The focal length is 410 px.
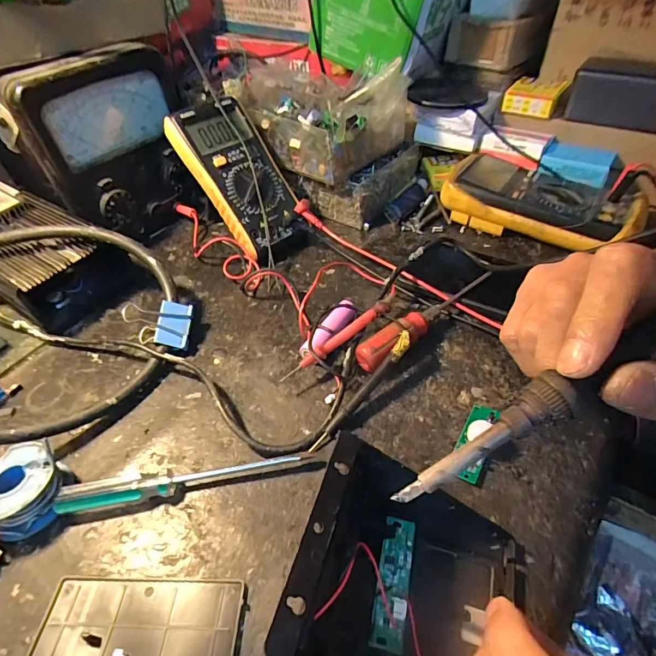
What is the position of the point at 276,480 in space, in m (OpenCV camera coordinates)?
(-0.034, 0.101, 0.271)

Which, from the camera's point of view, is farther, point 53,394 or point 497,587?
point 53,394

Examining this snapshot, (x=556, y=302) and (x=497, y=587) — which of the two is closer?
(x=556, y=302)

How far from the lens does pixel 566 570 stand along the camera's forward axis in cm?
22.6

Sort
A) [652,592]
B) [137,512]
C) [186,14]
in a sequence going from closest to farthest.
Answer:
[137,512]
[652,592]
[186,14]

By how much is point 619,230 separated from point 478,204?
127mm

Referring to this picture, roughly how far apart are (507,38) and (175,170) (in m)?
0.399

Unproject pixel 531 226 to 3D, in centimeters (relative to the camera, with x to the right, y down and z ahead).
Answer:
(20.3, -10.2, 41.2)

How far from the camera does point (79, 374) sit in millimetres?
355

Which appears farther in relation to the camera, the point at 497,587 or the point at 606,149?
the point at 606,149

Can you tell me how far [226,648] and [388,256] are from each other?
0.354 metres

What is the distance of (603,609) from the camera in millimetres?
308

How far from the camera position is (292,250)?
1.485 ft

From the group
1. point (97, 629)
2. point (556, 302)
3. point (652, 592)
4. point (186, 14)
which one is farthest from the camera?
point (186, 14)

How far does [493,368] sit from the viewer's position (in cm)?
32.2

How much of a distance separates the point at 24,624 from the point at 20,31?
0.484m

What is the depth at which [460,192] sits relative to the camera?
0.430m

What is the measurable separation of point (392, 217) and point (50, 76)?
35.3cm

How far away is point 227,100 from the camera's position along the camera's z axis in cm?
44.0

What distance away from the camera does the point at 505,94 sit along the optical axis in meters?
0.473

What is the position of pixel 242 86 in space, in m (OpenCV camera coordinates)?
(-0.110, -0.310, 0.532)

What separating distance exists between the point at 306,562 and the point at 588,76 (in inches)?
20.26

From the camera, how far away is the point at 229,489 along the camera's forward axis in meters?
0.268
